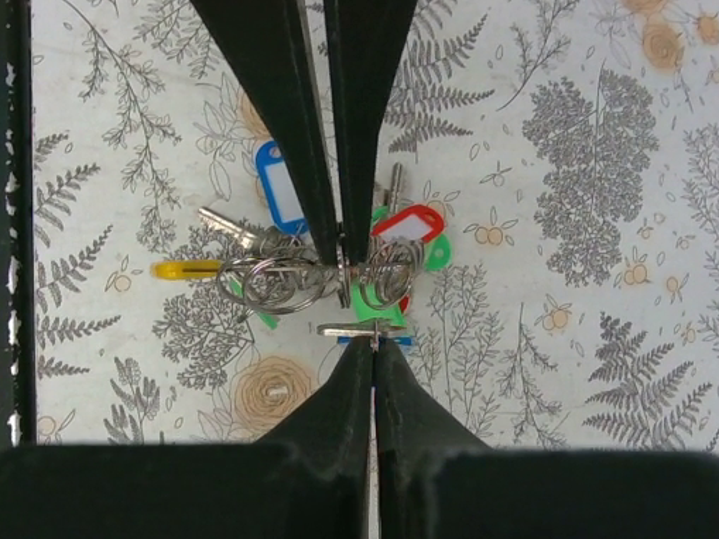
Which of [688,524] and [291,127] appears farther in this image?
[291,127]

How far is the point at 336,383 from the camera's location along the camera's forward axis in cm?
10.8

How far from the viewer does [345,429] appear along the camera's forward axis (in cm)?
8.5

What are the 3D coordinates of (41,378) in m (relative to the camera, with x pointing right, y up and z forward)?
(-0.145, -0.050, 0.255)

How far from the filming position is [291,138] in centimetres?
11.5

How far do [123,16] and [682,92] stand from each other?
0.320m

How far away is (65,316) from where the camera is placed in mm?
258

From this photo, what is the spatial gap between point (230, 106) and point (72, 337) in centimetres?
13.4

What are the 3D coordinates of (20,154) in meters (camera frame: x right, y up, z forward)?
(-0.156, 0.053, 0.258)

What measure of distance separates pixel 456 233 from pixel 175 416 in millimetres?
171

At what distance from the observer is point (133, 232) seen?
266 mm

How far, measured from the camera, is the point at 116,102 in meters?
0.268

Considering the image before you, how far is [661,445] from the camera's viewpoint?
320mm

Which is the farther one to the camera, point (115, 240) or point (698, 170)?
point (698, 170)

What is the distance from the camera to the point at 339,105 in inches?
4.40

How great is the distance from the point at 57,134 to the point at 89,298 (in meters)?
0.078

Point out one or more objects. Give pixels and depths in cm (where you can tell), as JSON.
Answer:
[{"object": "keys", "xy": [406, 227], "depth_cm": 28.1}, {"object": "keyring", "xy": [277, 285]}]
